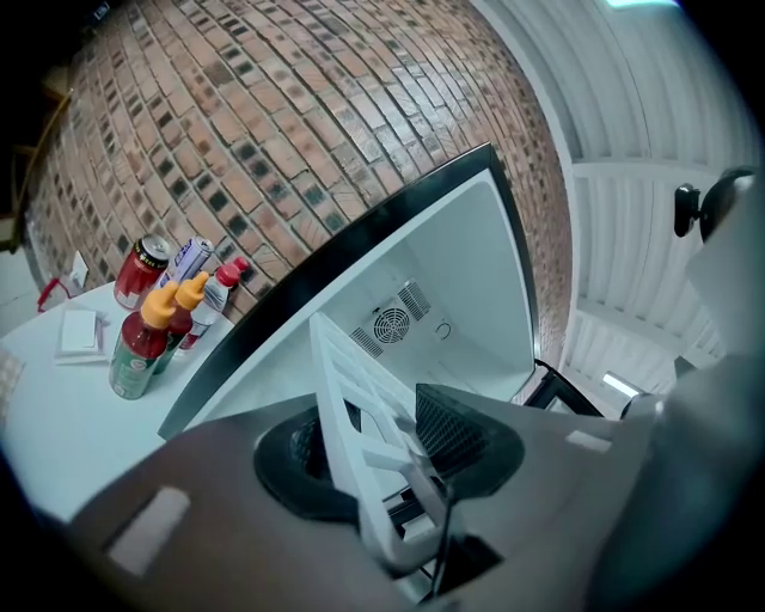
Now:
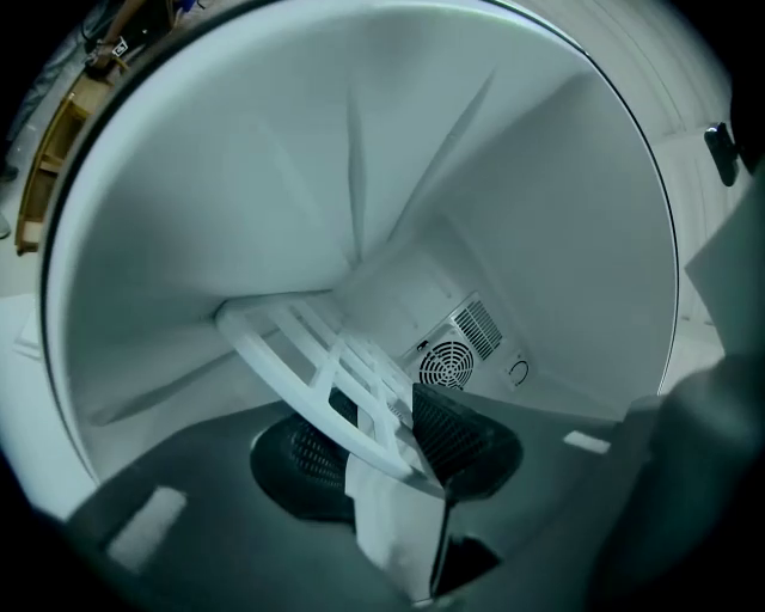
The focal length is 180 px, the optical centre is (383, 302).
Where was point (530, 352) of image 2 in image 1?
[451, 318]
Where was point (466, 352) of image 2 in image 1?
[404, 315]
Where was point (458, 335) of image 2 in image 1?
[399, 304]
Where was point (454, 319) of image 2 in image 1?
[397, 294]
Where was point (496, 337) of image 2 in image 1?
[426, 306]
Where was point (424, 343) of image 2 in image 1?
[377, 309]
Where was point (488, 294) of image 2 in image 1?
[421, 279]
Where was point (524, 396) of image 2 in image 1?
[447, 347]
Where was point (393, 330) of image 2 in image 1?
[357, 300]
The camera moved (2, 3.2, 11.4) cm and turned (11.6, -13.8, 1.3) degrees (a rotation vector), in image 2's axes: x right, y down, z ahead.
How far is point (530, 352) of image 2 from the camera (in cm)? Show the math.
Match in image 1: (451, 318)
Lens distortion: too large to triangulate
Depth by eye ≈ 25.0 cm
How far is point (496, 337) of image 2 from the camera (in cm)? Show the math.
Match in image 1: (426, 306)
Lens distortion: too large to triangulate
Depth by eye ≈ 24.2 cm
